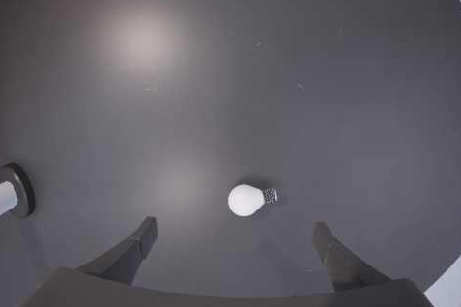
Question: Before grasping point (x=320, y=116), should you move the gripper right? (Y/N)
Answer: Y.

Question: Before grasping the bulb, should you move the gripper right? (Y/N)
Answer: Y.

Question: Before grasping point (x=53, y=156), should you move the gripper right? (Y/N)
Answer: N.

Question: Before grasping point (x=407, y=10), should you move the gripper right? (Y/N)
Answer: Y.

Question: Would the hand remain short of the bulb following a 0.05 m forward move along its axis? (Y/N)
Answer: Y.

